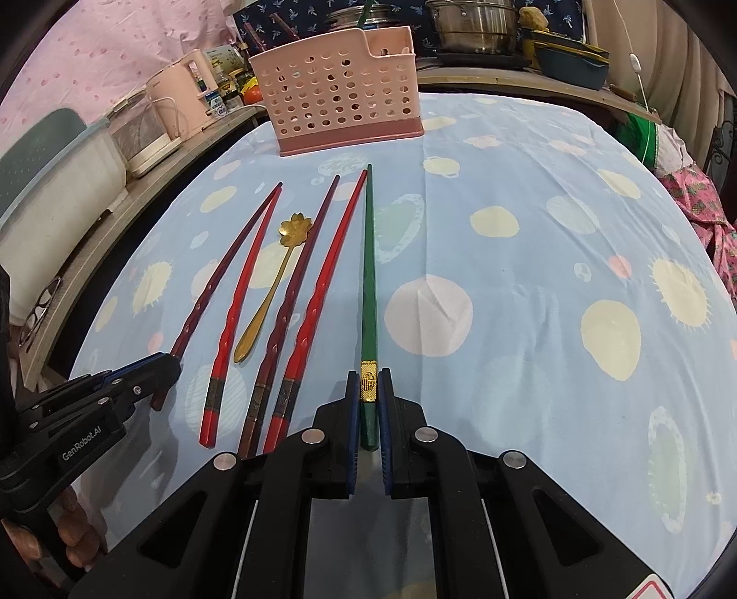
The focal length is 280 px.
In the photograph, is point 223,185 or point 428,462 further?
point 223,185

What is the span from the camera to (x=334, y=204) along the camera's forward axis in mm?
218

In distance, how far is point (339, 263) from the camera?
0.176 meters

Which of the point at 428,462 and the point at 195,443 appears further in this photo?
the point at 195,443

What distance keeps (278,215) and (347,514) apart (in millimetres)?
223

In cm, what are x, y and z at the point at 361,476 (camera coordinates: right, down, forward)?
(-0.4, 6.8, 10.3)

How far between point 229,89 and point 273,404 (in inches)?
43.68

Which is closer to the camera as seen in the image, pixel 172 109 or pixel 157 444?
pixel 157 444

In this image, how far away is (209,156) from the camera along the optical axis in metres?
0.441

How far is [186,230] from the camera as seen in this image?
261mm

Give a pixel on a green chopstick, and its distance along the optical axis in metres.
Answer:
[369,277], 0.160 metres

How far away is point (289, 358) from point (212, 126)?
69.5 centimetres

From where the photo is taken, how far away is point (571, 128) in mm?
270

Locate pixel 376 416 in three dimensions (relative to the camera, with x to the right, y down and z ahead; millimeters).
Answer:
(2, 44, 112)

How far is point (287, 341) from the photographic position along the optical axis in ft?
0.490

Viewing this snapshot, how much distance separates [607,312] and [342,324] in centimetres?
15.0

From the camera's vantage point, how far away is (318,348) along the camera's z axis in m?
0.143

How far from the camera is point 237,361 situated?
145 millimetres
